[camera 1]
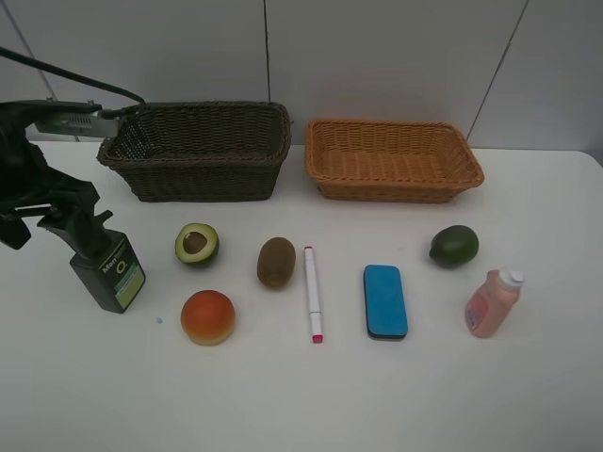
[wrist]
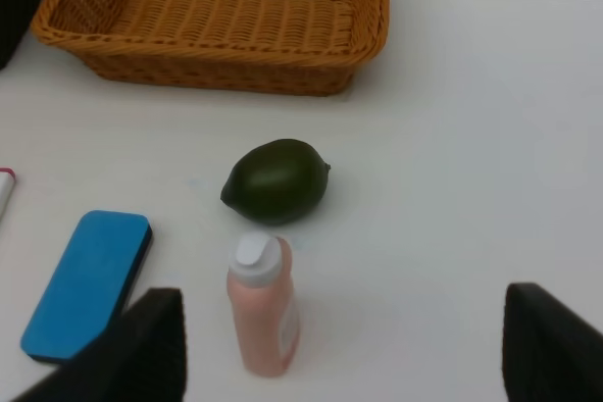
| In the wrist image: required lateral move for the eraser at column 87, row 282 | left |
